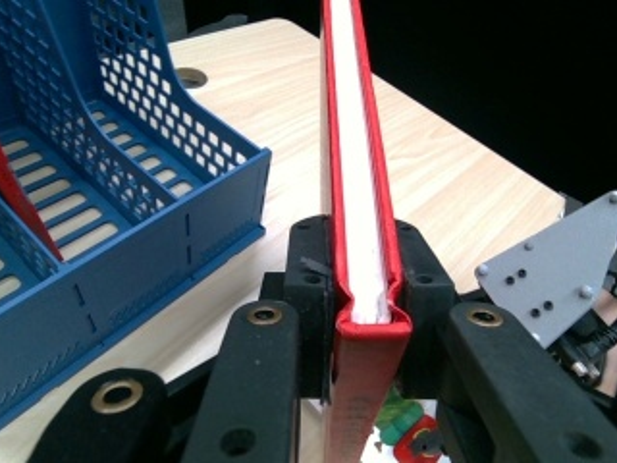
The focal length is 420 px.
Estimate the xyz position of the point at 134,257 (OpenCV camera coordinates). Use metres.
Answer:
(-0.112, 0.017, 0.270)

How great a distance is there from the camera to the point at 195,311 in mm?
332

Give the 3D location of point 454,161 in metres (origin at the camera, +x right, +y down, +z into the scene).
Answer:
(0.184, -0.089, 0.525)

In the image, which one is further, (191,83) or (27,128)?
(191,83)

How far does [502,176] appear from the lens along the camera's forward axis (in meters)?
0.52

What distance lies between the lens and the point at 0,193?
0.876ft

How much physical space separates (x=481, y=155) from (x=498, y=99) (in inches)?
26.36

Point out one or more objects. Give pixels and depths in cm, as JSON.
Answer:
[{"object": "rack", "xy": [187, 240], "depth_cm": 31.0}]

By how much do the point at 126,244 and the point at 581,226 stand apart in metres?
0.25

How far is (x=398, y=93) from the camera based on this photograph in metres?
0.61

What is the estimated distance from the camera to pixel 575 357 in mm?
220

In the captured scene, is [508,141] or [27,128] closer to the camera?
[27,128]

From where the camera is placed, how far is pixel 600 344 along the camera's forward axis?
0.22 meters

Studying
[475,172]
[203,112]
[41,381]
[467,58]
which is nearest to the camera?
[41,381]

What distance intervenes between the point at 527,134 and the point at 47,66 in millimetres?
1108

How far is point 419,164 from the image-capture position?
506 mm

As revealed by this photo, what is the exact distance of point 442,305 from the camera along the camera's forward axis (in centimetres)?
8.0

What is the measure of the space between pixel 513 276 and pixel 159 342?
9.64 inches
